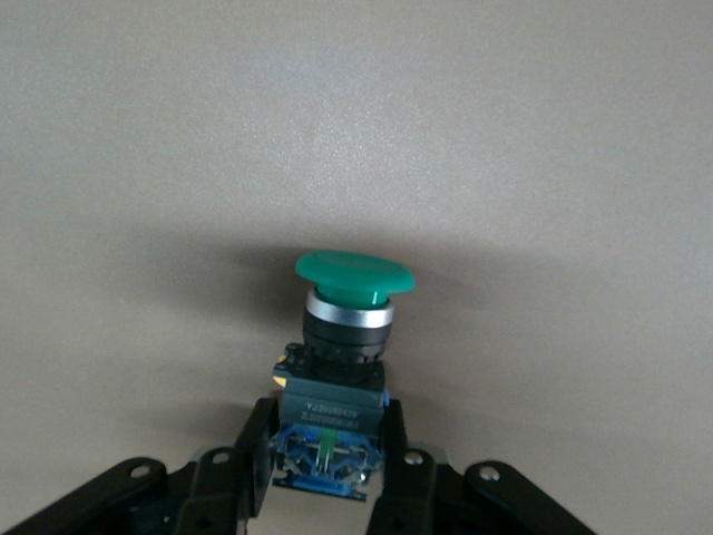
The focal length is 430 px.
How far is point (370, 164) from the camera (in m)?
0.155
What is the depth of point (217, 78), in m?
0.152
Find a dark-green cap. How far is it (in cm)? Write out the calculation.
Position in the image: (350, 279)
Edges: (296, 270), (408, 290)
Size in the image = sqrt((408 - 296)^2 + (290 - 270)^2) = 114 px
True size: about 3.7 cm
Depth = focal length * true size / size in the image = 430 * 3.7 / 114 = 14.0 cm
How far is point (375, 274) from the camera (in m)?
0.138
